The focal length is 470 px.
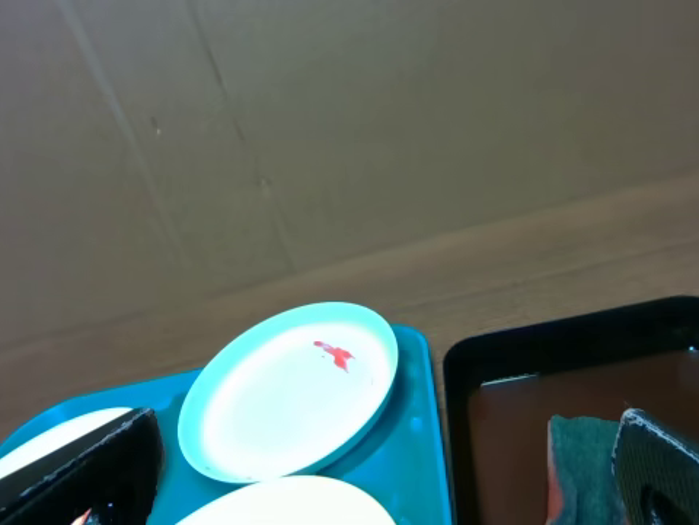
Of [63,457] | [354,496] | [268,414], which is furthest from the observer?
[268,414]

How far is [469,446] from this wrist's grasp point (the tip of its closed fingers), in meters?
0.234

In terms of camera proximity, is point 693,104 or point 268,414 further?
point 693,104

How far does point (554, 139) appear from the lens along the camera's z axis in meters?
0.562

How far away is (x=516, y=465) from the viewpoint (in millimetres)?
280

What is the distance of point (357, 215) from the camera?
62.5 centimetres

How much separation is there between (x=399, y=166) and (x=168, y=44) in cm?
30.3

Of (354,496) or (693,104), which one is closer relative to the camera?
(354,496)

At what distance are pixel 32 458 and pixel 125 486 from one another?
434mm

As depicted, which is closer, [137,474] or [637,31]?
[137,474]

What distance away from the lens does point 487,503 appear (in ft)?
0.868

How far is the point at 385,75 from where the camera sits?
54.8cm

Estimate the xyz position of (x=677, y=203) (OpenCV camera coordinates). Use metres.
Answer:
(0.368, -0.066, 0.499)

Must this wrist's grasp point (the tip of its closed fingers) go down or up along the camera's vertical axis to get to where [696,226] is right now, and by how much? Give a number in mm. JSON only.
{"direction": "up", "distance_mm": 70}

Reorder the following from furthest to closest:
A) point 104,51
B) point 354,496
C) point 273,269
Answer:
point 273,269 > point 104,51 > point 354,496

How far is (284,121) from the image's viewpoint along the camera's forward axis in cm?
58.1

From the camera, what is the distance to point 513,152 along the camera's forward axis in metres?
0.572

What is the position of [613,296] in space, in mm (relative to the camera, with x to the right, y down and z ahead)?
(230, 30, 392)

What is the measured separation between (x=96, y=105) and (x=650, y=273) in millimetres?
637

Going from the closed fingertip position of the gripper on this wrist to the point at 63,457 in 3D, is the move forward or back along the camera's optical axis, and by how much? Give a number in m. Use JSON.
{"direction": "back", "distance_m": 0.022}

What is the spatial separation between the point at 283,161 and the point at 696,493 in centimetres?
57.5

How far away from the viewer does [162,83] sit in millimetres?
574

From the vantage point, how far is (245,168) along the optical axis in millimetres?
611

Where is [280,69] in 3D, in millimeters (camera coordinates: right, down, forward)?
(-79, -225, 555)

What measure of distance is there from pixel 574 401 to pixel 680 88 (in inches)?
17.34

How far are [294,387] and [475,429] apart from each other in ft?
0.530

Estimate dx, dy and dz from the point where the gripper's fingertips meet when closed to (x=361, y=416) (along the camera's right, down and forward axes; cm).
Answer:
(0.2, 8.0, 25.7)
